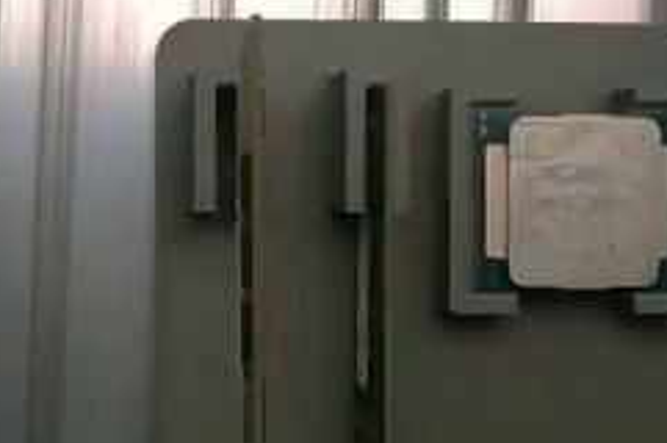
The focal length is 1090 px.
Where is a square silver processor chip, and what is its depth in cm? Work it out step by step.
Location: (577, 186)
Endpoints: (581, 114), (581, 289)
Size in pixels = 289 - 114 = 175 px
Actual size ~ 4.3 cm
Distance from the camera = focal length * actual size / size in pixels = 1090 * 4.3 / 175 = 26.8 cm
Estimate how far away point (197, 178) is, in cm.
26.9
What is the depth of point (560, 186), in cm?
26.9
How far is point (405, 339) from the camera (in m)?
0.282
